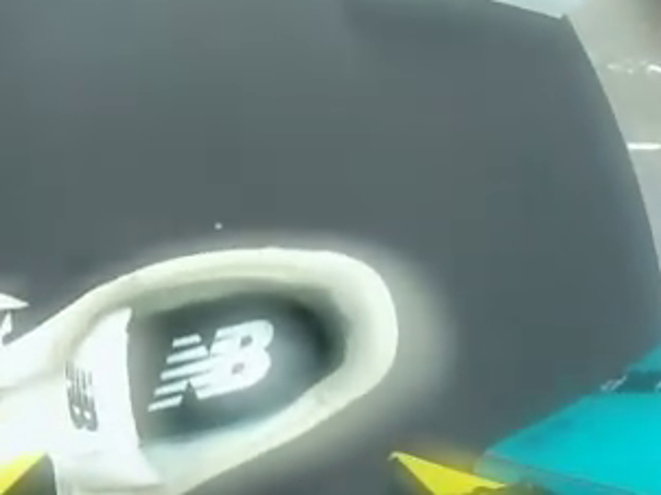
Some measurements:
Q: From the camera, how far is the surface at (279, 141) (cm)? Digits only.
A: 26.9
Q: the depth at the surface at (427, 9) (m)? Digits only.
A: 0.343
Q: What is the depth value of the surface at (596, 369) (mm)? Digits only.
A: 337
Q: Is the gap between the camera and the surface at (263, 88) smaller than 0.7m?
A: Yes
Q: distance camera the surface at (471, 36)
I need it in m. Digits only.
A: 0.354
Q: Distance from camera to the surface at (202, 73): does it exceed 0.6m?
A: No
